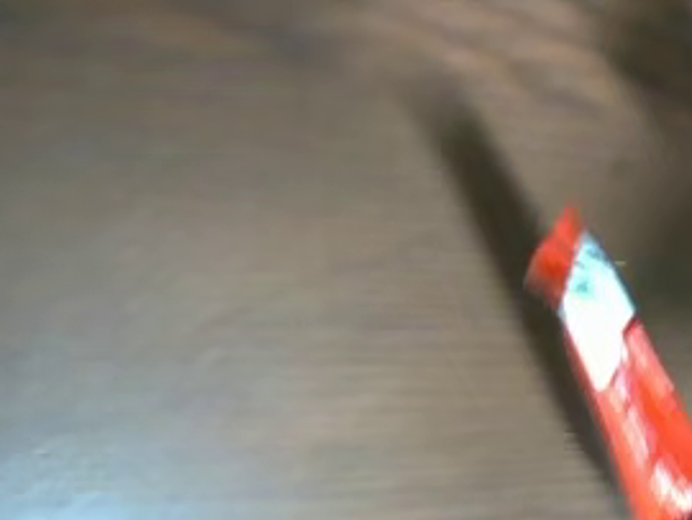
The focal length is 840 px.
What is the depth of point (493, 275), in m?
0.274
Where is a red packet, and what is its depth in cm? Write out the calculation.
Pixel: (659, 454)
Endpoints: (611, 451), (688, 417)
Size in pixels = sqrt((688 - 611)^2 + (451 - 417)^2) = 84 px
Actual size ≈ 2.3 cm
Distance = focal length * actual size / size in pixels = 840 * 2.3 / 84 = 23.0 cm
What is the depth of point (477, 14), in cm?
26.7
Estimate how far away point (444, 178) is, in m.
0.264
